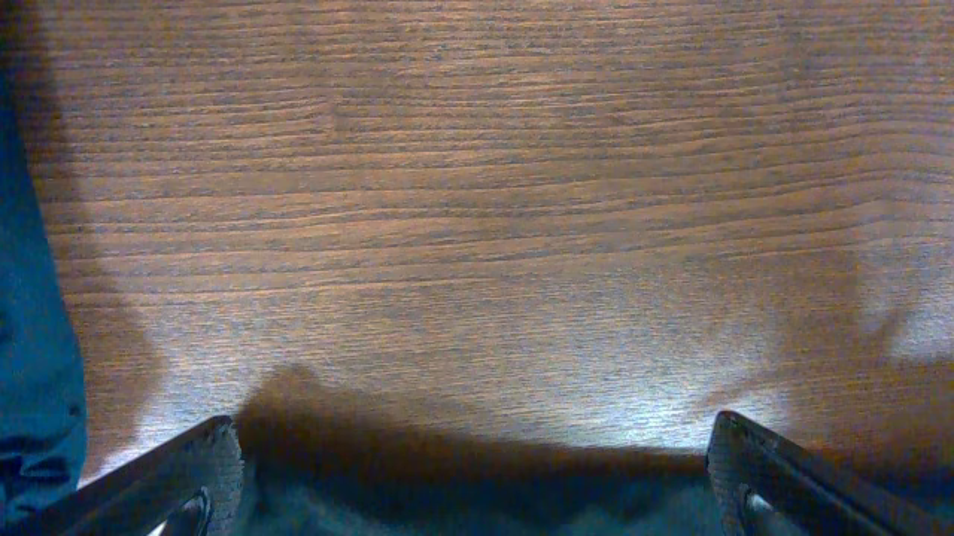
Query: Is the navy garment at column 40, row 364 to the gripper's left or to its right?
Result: Left
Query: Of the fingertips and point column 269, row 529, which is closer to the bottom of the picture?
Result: Point column 269, row 529
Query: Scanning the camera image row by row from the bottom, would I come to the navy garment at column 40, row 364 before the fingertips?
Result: No
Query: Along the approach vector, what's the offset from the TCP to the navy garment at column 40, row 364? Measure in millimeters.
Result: Around 47 millimeters
